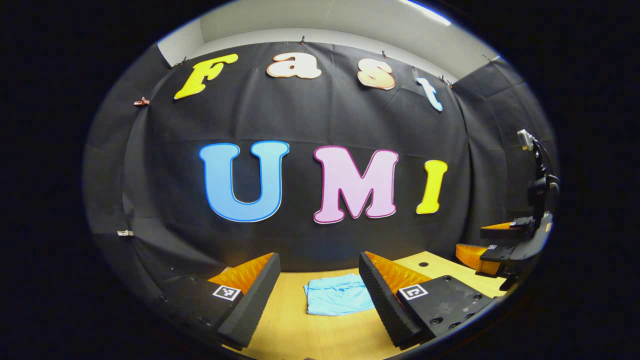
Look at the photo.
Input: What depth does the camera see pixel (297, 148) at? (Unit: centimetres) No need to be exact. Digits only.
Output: 53
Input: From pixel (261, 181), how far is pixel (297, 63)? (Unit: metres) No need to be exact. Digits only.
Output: 0.60
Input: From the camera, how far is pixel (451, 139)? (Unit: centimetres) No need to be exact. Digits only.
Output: 69
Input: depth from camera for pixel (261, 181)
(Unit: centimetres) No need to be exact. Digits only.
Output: 51
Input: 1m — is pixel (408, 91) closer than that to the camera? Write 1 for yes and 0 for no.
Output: 1
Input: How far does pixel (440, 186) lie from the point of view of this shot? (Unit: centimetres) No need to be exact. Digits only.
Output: 69
